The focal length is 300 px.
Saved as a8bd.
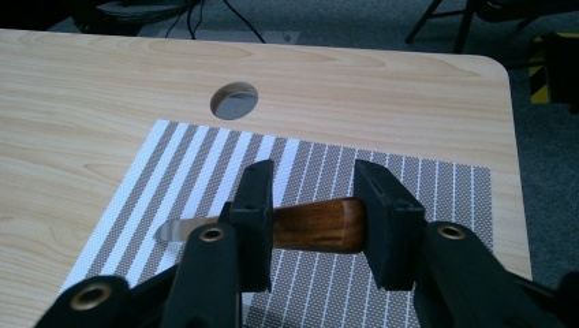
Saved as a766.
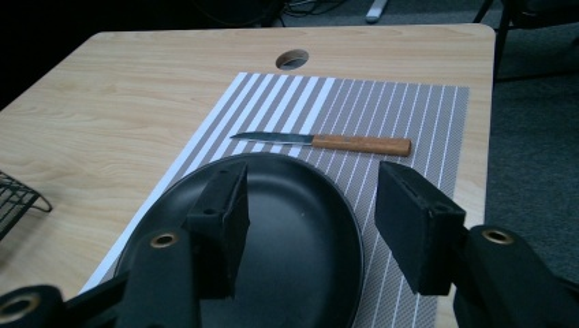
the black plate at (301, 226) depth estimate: 0.263 m
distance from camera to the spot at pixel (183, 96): 0.444 m
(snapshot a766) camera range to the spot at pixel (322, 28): 0.463 m
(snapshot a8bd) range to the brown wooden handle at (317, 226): 0.094 m
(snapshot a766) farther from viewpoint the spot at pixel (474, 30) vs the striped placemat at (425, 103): the spot at pixel (474, 30)
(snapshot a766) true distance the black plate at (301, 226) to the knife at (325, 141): 0.096 m
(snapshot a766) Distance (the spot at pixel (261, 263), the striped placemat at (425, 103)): 0.239 m
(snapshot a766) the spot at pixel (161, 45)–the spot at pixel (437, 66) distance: 0.485 m
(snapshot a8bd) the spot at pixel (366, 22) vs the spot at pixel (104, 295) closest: the spot at pixel (104, 295)
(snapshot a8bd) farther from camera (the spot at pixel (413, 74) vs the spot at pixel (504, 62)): the spot at pixel (504, 62)
